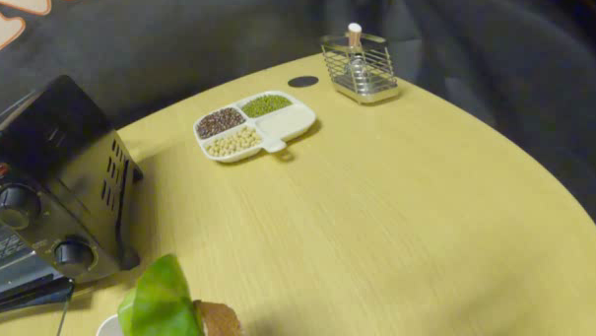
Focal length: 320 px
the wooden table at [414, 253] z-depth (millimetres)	241
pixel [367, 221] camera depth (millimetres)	272
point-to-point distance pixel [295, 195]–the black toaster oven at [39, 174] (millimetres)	223
